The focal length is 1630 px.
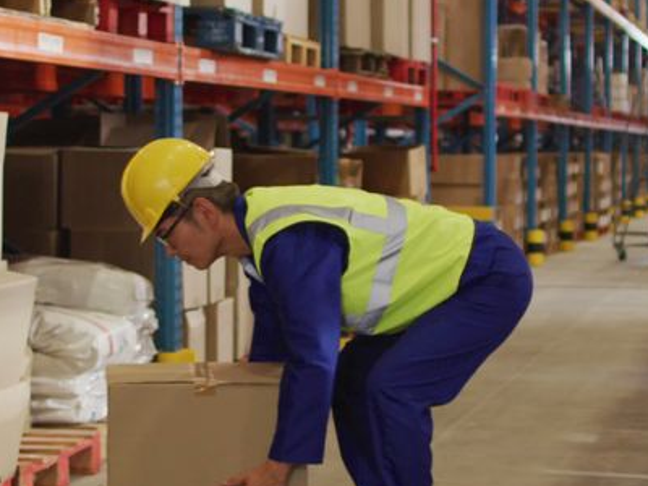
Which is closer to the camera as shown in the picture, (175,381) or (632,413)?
(175,381)

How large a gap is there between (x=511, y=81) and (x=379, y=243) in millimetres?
11703

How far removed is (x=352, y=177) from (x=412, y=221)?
5.72 meters

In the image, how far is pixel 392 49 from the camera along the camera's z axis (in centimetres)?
1085

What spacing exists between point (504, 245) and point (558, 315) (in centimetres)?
732

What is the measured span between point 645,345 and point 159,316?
13.4 ft

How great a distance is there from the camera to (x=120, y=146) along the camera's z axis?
7491 mm

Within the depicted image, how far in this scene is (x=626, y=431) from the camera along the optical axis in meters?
7.22

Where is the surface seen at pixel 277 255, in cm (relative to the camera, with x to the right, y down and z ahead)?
(-12, 3, 421)

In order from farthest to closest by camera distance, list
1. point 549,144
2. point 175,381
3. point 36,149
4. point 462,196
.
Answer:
point 549,144
point 462,196
point 36,149
point 175,381

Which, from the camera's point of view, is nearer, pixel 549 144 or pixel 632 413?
pixel 632 413

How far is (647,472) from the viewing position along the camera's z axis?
633 centimetres

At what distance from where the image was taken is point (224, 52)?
25.4ft

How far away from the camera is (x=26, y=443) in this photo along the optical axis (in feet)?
19.7

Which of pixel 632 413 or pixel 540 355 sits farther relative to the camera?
pixel 540 355

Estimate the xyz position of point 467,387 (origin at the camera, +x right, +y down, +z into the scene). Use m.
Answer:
(0.75, 0.75, 8.45)

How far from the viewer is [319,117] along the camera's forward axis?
1014cm

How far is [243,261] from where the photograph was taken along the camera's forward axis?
462cm

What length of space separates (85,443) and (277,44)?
2872mm

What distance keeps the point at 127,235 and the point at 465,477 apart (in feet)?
6.25

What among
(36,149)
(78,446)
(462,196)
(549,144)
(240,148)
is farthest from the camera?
(549,144)

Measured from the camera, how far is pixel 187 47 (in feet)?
24.0

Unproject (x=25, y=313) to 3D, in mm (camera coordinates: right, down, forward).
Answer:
(-968, 228, 5315)
